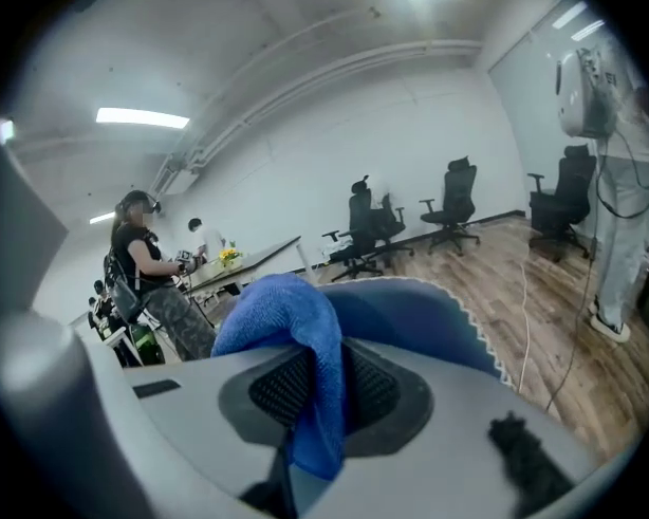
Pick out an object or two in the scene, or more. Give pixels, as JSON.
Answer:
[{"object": "cloth", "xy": [289, 323]}]

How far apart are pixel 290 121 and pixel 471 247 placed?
10.529 ft

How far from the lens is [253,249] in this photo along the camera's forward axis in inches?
124.26

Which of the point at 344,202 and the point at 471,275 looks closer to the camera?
the point at 471,275

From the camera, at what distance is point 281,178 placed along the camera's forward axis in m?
2.48

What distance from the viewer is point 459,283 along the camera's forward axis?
41.72 inches

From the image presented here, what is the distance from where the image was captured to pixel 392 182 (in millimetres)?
2010

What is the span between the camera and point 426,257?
1671 millimetres

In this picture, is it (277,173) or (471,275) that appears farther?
(277,173)

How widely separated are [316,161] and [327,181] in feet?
1.21

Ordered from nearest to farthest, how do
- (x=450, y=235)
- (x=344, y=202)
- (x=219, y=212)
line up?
(x=450, y=235), (x=344, y=202), (x=219, y=212)

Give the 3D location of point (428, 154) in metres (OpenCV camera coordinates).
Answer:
(1.427, -1.457, 1.710)

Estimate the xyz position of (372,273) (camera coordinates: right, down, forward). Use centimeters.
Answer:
(57.7, 16.6, 185.1)

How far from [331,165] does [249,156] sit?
160.4cm

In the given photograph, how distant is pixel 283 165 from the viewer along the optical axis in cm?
240.3

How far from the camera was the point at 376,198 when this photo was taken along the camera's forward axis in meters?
2.15

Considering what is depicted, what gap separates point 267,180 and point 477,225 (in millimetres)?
3491

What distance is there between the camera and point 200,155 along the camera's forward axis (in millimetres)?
2158
